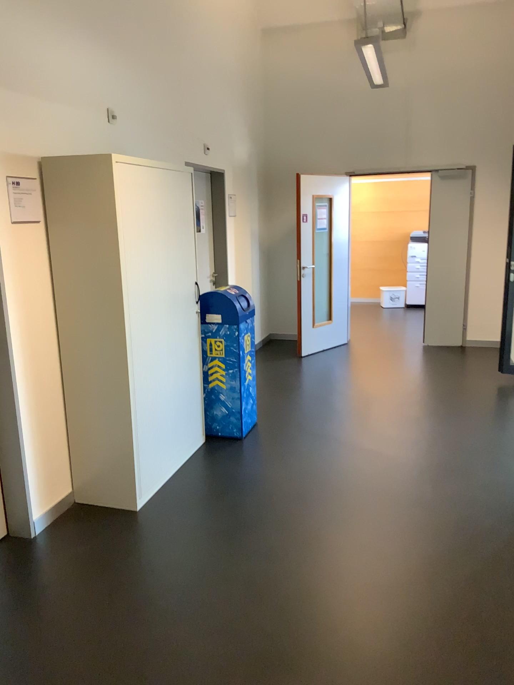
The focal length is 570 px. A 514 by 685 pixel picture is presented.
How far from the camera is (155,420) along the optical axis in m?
3.34

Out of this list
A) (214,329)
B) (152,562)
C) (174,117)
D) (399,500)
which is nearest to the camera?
(152,562)

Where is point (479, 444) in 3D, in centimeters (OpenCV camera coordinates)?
(152, 74, 388)

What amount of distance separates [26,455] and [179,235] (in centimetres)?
156

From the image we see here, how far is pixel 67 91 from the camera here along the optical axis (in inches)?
120

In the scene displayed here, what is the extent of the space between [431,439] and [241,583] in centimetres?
201

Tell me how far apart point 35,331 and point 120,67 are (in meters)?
1.86

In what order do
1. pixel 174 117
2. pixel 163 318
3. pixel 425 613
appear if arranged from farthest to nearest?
pixel 174 117, pixel 163 318, pixel 425 613

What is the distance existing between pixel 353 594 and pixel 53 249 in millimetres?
2189

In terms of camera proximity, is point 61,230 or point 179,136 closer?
point 61,230

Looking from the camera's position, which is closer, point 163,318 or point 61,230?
point 61,230

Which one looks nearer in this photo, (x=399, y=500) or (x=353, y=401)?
(x=399, y=500)

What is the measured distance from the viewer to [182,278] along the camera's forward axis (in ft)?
12.1

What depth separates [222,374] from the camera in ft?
13.0

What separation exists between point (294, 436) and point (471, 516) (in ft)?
4.81

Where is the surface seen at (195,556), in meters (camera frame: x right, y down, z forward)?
(-0.29, 1.05, 2.70)

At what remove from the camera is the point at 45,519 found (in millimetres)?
3021

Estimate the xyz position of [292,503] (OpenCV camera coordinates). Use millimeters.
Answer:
(201, 940, 3182)

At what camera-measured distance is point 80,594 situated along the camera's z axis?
2.45 meters

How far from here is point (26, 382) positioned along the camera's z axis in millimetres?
2840

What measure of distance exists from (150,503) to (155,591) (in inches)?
31.9

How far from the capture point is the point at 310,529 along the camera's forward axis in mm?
2902

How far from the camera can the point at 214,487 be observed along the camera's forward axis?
3.41 meters
